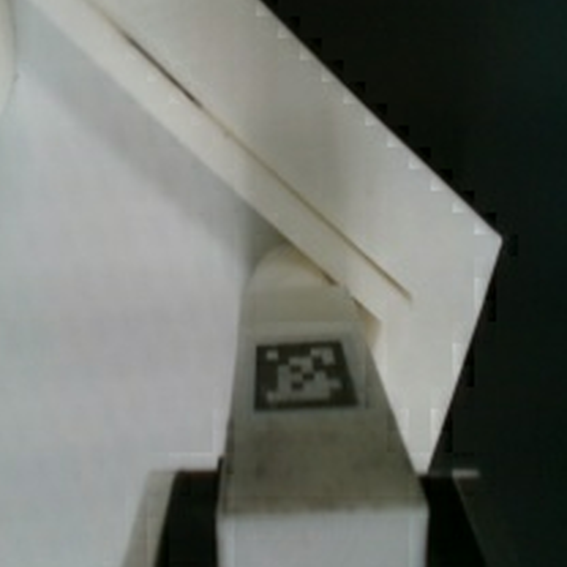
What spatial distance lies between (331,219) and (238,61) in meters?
0.035

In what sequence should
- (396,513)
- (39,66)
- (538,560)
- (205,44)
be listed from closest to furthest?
(396,513), (205,44), (39,66), (538,560)

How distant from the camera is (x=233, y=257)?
148 mm

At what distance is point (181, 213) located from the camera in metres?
0.144

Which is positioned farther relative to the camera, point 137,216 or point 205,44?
point 137,216

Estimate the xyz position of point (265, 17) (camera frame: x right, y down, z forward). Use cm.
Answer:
(-0.5, -3.9, 11.2)

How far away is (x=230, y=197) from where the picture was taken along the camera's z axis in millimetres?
145

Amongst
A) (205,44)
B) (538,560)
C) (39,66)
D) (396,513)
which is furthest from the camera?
(538,560)

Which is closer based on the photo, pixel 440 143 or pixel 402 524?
pixel 402 524

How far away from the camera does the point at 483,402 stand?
0.166 metres

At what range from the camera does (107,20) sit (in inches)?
4.30

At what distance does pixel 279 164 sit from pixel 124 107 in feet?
0.180

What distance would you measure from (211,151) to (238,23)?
20 mm

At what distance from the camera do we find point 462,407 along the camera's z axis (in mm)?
166

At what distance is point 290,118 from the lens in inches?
4.59

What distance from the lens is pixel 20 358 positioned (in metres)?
0.146

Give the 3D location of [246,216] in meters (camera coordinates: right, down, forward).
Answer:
(-0.013, -0.013, 0.146)

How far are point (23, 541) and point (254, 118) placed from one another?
0.403 ft

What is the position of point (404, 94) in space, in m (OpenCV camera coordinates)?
(0.041, -0.036, 0.147)

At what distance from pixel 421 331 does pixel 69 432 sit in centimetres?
12.0

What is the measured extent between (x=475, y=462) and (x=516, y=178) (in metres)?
0.063

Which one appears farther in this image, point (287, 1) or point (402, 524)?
point (287, 1)

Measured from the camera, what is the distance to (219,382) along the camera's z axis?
154 millimetres
